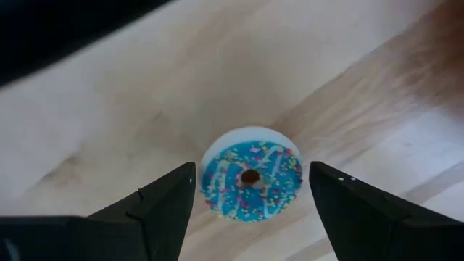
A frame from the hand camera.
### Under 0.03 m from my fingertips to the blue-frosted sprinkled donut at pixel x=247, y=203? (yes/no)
Yes.

